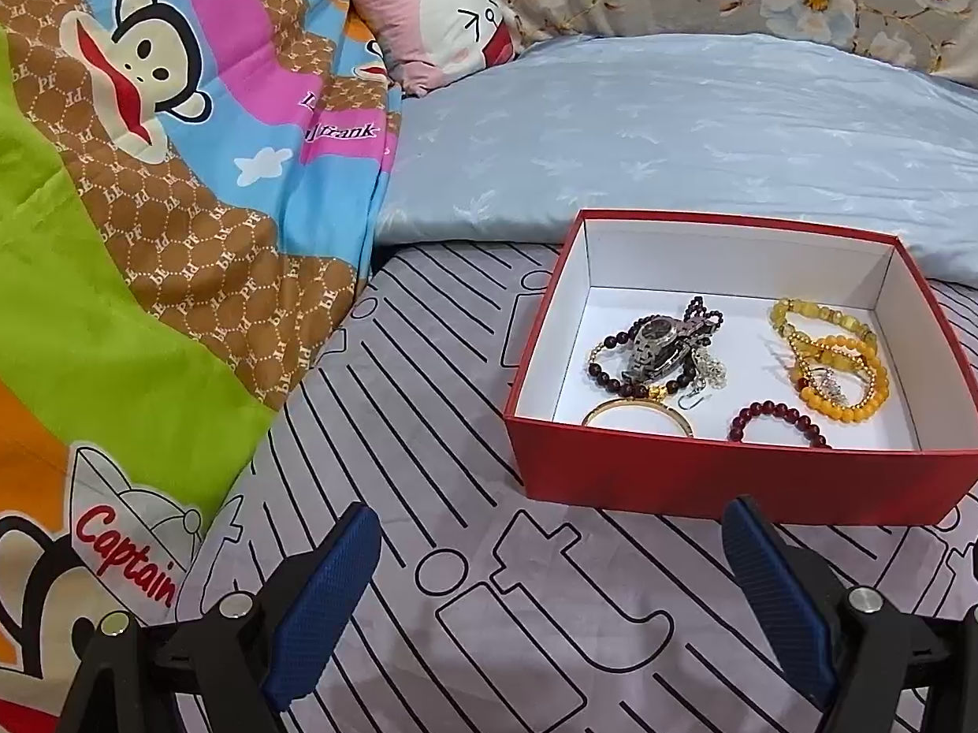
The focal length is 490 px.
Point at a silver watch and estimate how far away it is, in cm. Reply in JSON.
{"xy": [658, 345], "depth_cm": 27.4}
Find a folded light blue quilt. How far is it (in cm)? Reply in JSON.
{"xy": [705, 132], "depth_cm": 47.4}
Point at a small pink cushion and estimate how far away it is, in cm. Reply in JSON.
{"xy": [429, 14], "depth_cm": 67.4}
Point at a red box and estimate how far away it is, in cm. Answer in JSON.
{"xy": [753, 483], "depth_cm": 18.6}
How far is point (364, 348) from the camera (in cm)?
33.7
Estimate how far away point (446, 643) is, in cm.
18.9
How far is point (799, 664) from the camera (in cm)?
6.4
